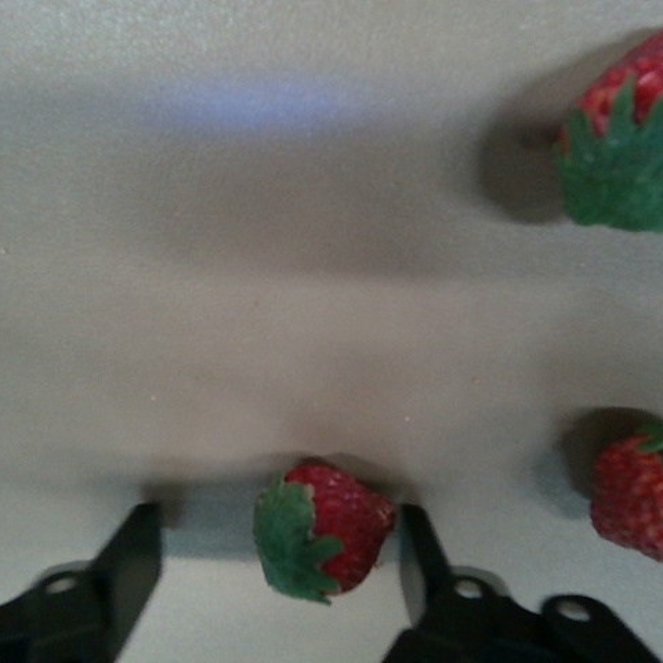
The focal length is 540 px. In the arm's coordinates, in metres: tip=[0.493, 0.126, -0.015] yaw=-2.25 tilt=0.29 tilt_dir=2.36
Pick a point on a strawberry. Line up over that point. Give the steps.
Strawberry: pixel (654, 148)
Going straight down, the gripper lands at: (283, 528)
Offset right in the image ≈ 0.065 m
Offset up in the image ≈ 0.113 m
Image right, in the arm's axes = (cos(yaw), sin(yaw)) = (cos(-2.25), sin(-2.25)) = (-0.628, -0.778)
Image up, in the arm's axes = (-sin(yaw), cos(yaw)) = (0.778, -0.628)
Move = offset right × image right + offset up × image up = 0.065 × (-0.628, -0.778) + 0.113 × (0.778, -0.628) = (0.047, -0.122) m
Target = tip + move = (0.493, 0.126) + (0.047, -0.122) = (0.540, 0.004) m
Distance to move = √(0.047² + (-0.122)²) = 0.131 m
Lined up already (within 0.02 m)? 0.131 ≥ 0.02, so no
